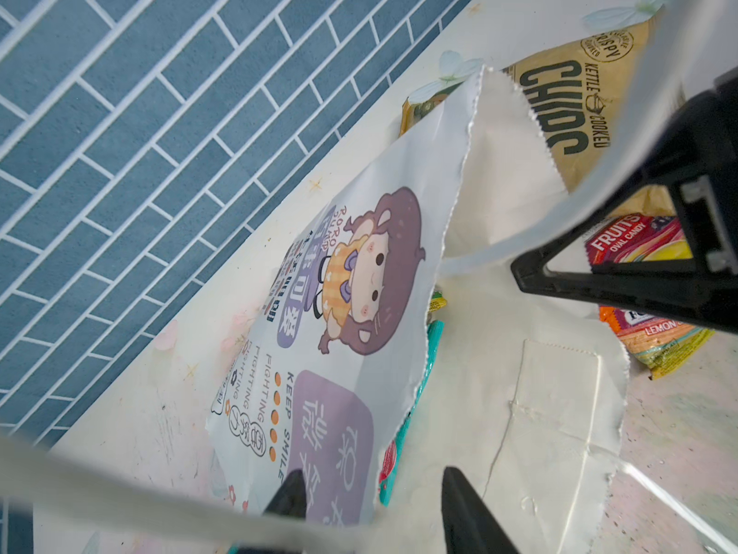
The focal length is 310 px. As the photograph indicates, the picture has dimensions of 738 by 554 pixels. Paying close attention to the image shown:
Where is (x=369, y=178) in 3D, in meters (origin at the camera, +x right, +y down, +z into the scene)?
(0.000, -0.044, 0.154)

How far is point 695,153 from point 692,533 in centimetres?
26.5

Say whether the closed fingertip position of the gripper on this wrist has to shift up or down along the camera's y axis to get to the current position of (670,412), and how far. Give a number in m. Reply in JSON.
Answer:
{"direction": "down", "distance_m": 0.040}

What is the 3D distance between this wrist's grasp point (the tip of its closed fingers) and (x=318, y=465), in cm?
4.0

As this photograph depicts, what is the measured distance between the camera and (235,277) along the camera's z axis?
50.3cm

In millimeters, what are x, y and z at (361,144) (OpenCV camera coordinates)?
(-12, -196, 518)

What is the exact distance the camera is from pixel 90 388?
52.9cm

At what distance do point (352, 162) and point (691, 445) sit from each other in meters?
0.484

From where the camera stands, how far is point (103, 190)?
40.4 cm

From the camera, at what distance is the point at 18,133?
338 mm

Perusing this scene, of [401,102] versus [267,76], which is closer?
[267,76]

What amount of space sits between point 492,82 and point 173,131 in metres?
0.438

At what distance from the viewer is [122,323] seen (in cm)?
50.6

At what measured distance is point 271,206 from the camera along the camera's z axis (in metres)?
0.560

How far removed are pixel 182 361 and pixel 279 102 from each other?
0.390 m

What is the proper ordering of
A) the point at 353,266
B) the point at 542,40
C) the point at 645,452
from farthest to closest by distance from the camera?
the point at 542,40
the point at 645,452
the point at 353,266

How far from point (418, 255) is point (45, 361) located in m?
0.631

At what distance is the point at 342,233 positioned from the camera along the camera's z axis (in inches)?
6.37

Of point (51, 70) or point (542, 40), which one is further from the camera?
point (542, 40)

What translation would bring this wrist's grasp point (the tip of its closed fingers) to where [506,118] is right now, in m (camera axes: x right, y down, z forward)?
(0.050, -0.112, 0.028)

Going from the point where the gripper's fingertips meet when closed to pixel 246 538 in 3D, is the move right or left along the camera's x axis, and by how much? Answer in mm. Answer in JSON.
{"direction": "left", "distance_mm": 29}

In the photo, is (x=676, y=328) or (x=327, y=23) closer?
(x=676, y=328)

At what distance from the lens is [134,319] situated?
514 millimetres

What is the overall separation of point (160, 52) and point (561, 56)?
0.434 m

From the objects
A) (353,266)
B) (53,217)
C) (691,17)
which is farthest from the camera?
(53,217)

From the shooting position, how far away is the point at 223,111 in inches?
17.26

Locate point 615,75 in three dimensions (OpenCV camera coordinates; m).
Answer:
(0.236, -0.179, 0.311)
